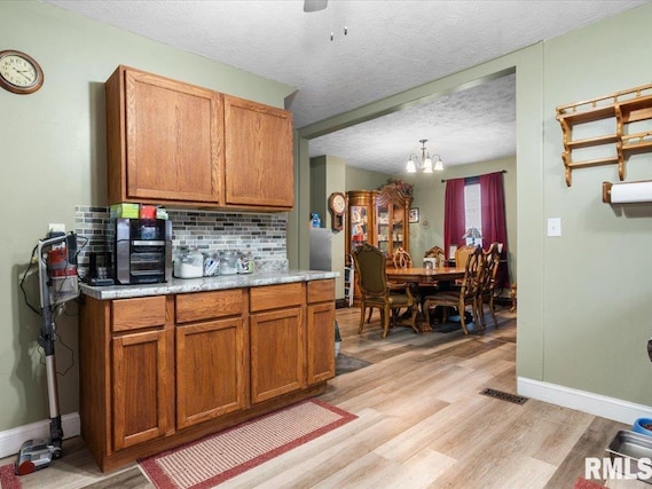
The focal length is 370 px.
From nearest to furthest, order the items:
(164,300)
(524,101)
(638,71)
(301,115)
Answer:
(164,300), (638,71), (524,101), (301,115)

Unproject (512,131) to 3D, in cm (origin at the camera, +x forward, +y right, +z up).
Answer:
(504, 246, 150)

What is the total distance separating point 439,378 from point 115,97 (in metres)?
3.04

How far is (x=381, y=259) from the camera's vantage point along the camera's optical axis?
168 inches

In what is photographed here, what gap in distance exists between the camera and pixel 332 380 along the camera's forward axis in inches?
118

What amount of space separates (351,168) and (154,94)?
5.35 metres

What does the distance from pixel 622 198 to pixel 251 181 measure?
7.53ft

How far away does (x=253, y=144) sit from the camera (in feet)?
8.79

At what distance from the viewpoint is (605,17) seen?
7.75ft

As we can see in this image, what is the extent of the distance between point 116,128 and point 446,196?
243 inches

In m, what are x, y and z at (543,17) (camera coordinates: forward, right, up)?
(2.35, 1.33, 1.39)

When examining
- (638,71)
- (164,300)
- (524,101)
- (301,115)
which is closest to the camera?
(164,300)

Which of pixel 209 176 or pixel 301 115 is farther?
pixel 301 115

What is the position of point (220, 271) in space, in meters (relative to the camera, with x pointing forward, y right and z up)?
(2.65, -0.76, -0.20)

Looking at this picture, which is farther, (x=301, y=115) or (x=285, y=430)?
(x=301, y=115)

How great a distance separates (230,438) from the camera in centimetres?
210

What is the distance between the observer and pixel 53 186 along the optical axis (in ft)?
6.93

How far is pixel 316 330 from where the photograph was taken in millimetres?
2654

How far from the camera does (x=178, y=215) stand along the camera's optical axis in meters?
2.64

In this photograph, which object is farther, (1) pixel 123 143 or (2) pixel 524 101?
(2) pixel 524 101

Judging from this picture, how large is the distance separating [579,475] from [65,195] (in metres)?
3.06

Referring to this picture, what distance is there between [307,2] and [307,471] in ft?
7.66

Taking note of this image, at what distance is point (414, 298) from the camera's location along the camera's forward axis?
4747 mm
